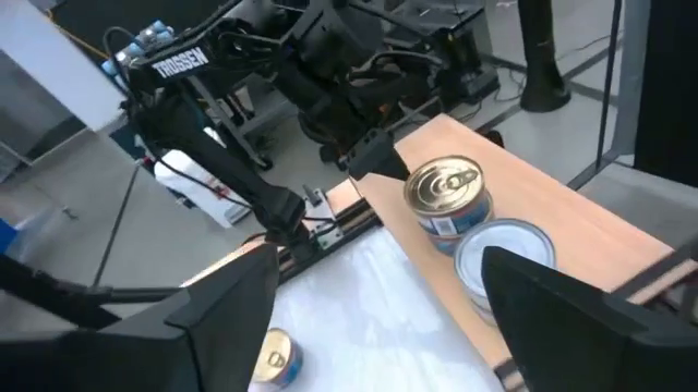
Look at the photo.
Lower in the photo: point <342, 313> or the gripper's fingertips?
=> point <342, 313>
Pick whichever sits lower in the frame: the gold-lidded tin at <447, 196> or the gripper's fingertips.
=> the gripper's fingertips
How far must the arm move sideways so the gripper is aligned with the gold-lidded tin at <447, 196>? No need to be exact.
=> right by 9 cm
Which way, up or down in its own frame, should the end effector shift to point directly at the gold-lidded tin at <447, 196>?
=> down
